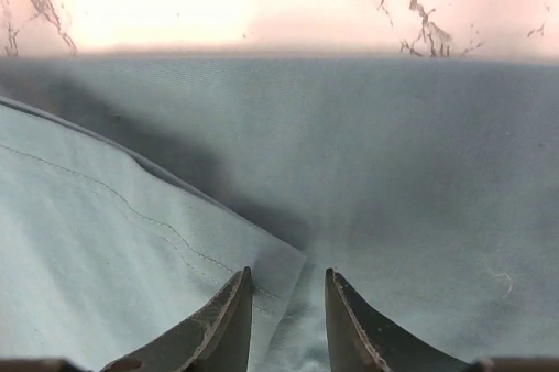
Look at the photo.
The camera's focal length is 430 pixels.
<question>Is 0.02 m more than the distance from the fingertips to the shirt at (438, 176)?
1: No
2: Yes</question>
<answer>1</answer>
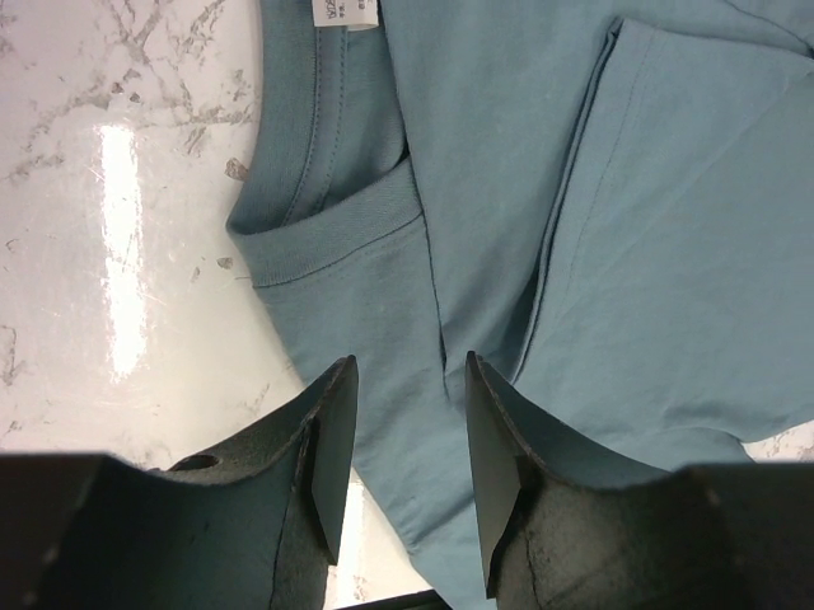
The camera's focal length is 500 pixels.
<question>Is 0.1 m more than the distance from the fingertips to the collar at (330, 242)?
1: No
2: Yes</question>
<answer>2</answer>
